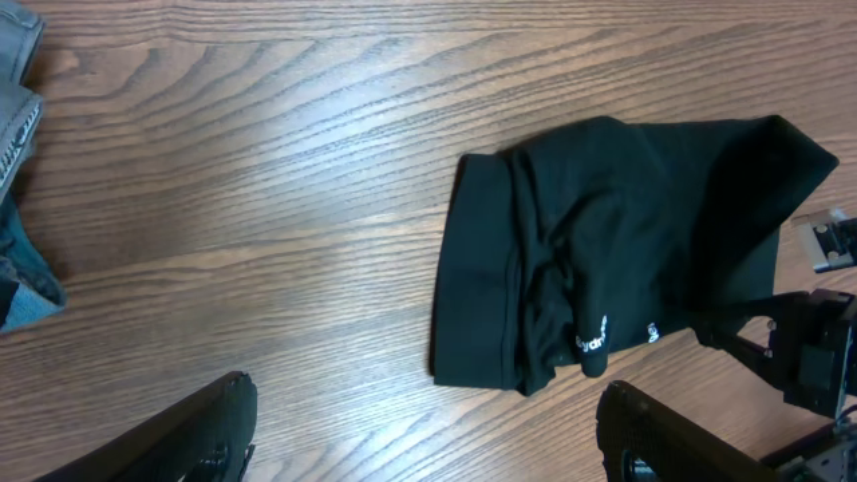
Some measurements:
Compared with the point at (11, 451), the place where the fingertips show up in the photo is higher.
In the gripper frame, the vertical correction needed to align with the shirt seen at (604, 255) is 9 centimetres down.
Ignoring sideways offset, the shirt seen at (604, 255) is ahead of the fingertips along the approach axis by 24 centimetres.
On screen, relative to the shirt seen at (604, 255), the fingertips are lower.
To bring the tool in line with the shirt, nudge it right.
